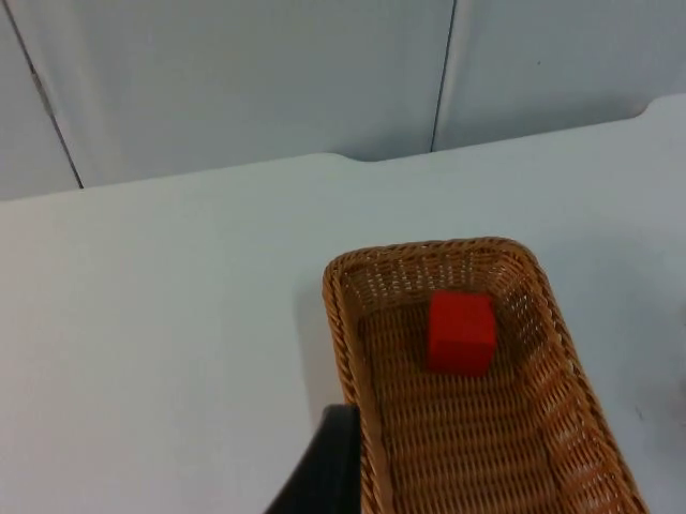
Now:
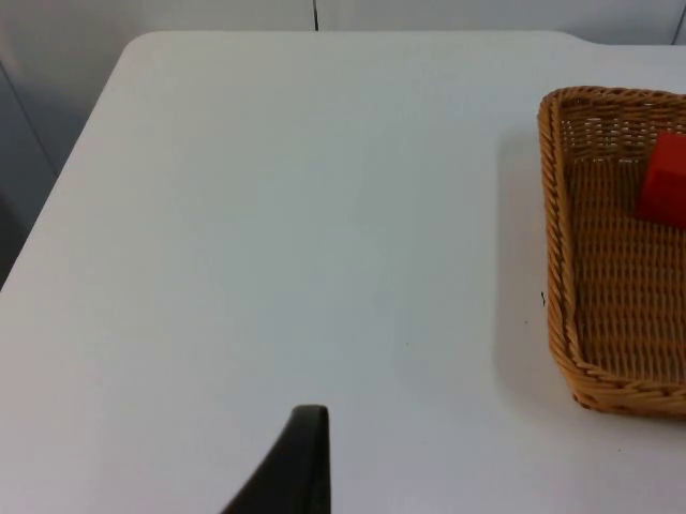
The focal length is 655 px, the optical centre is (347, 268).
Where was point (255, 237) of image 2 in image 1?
[56, 480]
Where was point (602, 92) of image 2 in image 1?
[378, 252]
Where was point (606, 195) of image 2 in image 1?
[399, 349]
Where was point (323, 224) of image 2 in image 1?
[129, 444]
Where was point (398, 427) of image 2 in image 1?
out of view
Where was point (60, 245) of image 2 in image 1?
out of view
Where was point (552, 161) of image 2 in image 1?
[344, 347]
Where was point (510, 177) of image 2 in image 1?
[311, 339]
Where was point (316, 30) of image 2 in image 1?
[81, 188]
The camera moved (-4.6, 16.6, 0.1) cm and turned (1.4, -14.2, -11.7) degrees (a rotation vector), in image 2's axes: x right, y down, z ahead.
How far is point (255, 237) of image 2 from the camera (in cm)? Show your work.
Same point in image 1: (56, 480)
Lens distortion: small
With the camera's turn undone = (56, 480) rotated by (-1.4, 14.2, 11.7) degrees = (197, 437)
Shift in y = 437 - 237 = 200 px
Pixels from centre = 437 - 268 = 169 px
Depth = (focal length * move down - pixels from centre * move ahead) / shift = (655 * 16.6 - 169 * 0.1) / 200 = (10873 - 16.9) / 200 = 10856.1 / 200 = 54.3 cm
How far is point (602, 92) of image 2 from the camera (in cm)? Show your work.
Same point in image 1: (378, 252)
Lens distortion: small
With the camera's turn undone = (378, 252) rotated by (-1.4, 14.2, 11.7) degrees = (546, 292)
Shift in y = 292 - 92 = 200 px
Pixels from centre = 292 - 268 = 24 px
Depth = (focal length * move down - pixels from centre * move ahead) / shift = (655 * 16.6 - 24 * 0.1) / 200 = (10873 - 2.4) / 200 = 10870.6 / 200 = 54.4 cm
